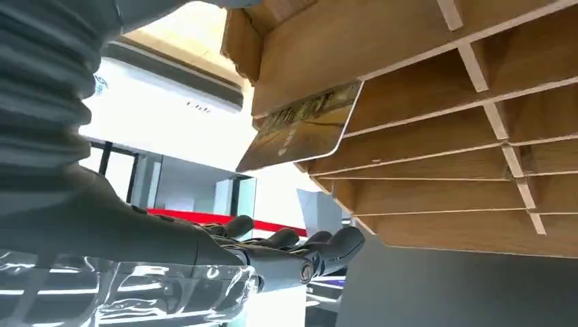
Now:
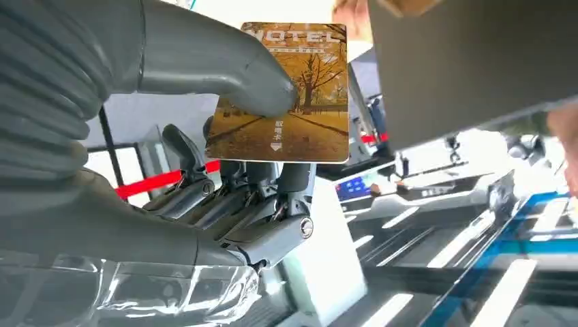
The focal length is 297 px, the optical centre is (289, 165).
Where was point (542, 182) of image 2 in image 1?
out of view
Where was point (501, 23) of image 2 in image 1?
[465, 289]
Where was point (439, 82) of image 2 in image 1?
[397, 308]
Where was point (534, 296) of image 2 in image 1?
out of view
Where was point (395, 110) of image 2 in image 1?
[350, 306]
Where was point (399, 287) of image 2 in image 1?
out of view
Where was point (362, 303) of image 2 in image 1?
out of view
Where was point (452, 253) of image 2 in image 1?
out of view
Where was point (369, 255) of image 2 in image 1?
out of view
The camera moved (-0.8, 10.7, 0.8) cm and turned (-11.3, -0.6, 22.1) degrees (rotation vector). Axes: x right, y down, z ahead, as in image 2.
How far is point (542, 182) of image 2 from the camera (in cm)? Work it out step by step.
Match in image 1: out of view, so can't triangulate
Depth ≈ 514.1 cm
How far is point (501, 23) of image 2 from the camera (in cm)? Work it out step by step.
Match in image 1: (465, 289)
Lens distortion: small
With the camera's turn undone = (465, 289) rotated by (11.3, 0.6, -22.1) degrees = (484, 155)
Parallax in y = 155 − 23 = 132 px
Pixels from centre = 155 − 165 = -10 px
Depth = (focal length × move down − pixels from centre × move ahead) ÷ parallax = (297 × 10.7 − (-10) × 0.8) ÷ 132 = (3177.9 − (-8)) ÷ 132 = 3185.9 ÷ 132 = 24.1 cm
